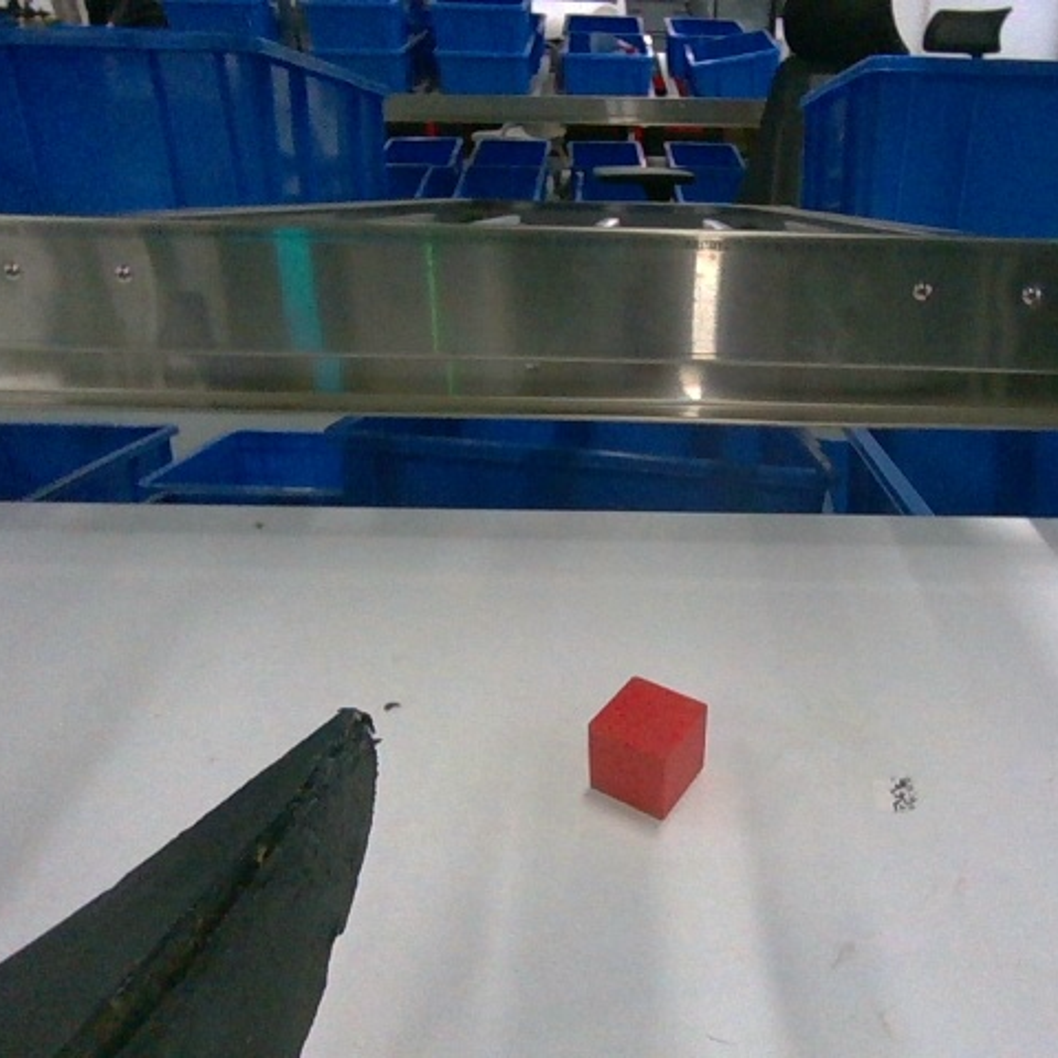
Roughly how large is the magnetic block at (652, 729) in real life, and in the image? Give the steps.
Physical span ≈ 4.8 cm
Opposite edges: (621, 801), (671, 688)
Span in pixels = √((671 - 621)² + (801 - 688)²) = 124 px
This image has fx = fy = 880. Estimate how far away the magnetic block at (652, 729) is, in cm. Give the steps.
Depth = focal length × physical span / span in pixels = 880 × 4.8 / 124 = 34.1 cm
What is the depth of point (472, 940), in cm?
29.7
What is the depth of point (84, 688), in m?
0.406
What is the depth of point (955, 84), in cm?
85.8
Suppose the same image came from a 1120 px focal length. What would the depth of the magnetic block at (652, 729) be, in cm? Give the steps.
Depth = focal length × physical span / span in pixels = 1120 × 4.8 / 124 = 43.4 cm
